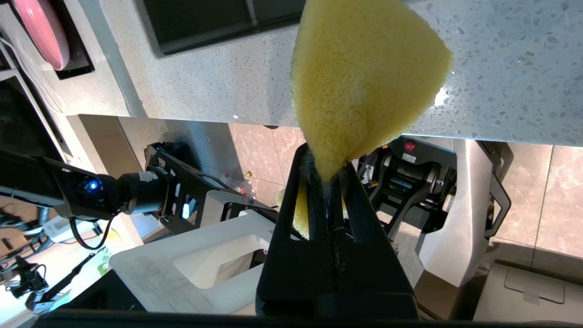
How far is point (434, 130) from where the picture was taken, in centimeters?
22.9
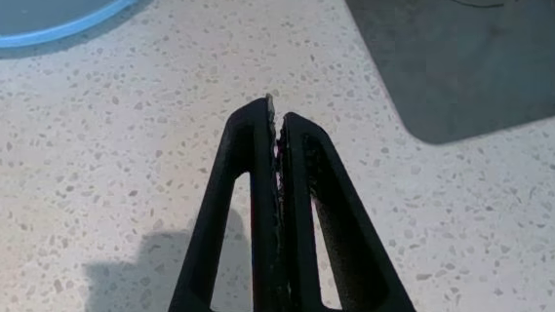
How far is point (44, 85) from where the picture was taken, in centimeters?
32.3
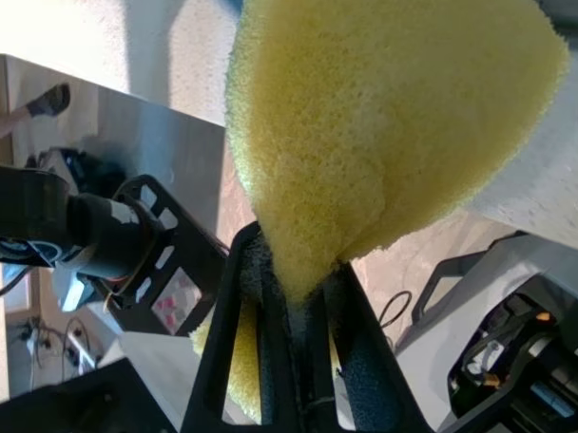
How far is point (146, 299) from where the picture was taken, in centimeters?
67.9
